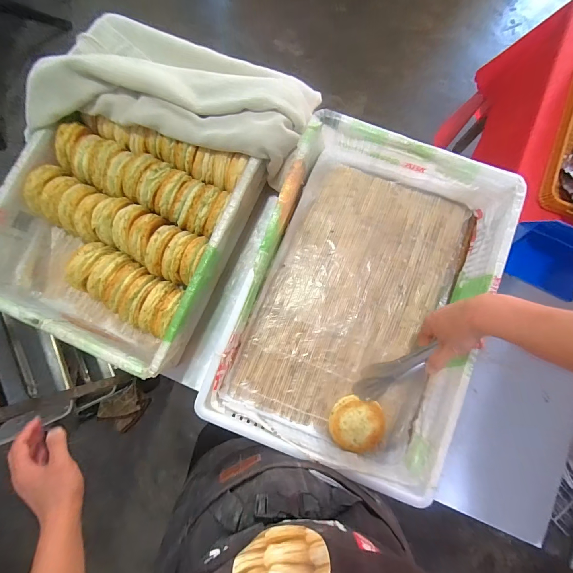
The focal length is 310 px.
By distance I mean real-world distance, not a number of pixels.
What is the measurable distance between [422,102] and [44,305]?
1890mm

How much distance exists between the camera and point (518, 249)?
0.672 m

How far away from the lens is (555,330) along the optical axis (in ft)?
1.148

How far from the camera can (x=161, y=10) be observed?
1.750 metres

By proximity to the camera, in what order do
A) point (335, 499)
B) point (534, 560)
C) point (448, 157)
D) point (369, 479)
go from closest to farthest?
point (335, 499) → point (369, 479) → point (448, 157) → point (534, 560)

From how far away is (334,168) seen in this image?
26.87 inches

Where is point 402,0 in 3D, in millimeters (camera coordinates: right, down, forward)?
(562, -1387, 1523)

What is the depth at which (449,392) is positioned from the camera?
1.766 feet

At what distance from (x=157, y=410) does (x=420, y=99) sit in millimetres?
2036

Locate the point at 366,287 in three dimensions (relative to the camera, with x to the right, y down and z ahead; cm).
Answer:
(16.6, 0.3, 65.1)

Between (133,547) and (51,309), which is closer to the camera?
(51,309)

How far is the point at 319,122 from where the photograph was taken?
0.586 meters

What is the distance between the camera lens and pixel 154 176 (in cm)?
58.7

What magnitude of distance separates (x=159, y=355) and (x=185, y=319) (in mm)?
73

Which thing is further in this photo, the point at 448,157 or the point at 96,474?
the point at 96,474

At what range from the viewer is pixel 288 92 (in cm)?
55.7

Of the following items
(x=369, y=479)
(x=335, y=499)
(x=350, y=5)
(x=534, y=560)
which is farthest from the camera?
(x=350, y=5)

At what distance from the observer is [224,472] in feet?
1.594

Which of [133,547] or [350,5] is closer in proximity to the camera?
[133,547]

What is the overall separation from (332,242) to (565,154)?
63.2 centimetres

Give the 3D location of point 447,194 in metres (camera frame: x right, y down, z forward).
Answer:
(0.333, -0.190, 0.649)

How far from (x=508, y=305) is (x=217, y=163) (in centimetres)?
53.2

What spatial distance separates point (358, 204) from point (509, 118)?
0.678 meters
